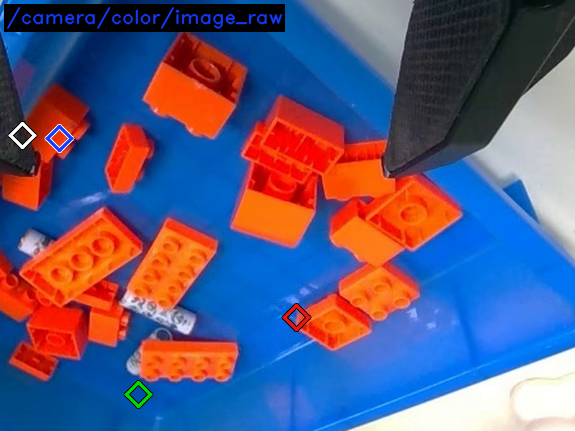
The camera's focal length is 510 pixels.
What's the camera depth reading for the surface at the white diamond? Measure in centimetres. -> 9.3 cm
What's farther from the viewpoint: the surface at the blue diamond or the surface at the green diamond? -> the surface at the green diamond
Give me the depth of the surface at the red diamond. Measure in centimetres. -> 30.1 cm
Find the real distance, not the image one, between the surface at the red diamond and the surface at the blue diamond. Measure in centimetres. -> 16.5 cm
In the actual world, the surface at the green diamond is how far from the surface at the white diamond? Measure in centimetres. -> 34.0 cm
